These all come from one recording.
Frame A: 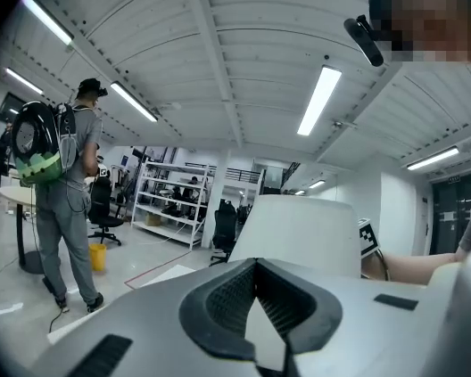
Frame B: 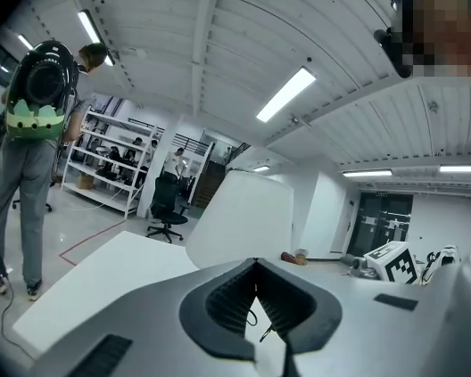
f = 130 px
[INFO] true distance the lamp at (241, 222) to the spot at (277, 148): 400 cm
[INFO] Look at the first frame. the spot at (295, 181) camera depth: 491 cm
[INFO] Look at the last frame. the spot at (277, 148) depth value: 379 cm
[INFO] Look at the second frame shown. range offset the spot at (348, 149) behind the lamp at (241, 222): 217 cm
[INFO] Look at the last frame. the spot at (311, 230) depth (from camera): 298 cm
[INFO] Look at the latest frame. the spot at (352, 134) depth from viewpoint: 194 cm
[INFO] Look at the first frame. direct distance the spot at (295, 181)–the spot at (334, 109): 351 cm
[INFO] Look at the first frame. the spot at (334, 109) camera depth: 165 cm
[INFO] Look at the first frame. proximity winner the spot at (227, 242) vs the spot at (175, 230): the spot at (227, 242)
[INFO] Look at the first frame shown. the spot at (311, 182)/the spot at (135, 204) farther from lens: the spot at (311, 182)
